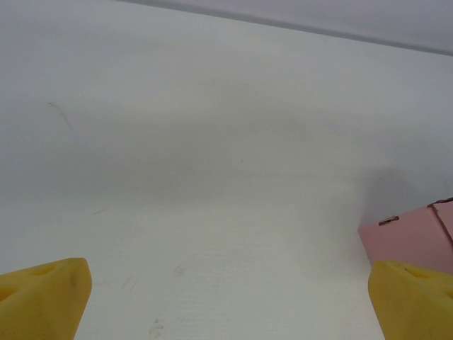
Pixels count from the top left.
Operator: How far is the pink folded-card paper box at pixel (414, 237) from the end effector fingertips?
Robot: 0.243 metres
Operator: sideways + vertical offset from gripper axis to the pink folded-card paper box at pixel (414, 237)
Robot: 0.174 metres to the right, then 0.099 metres down
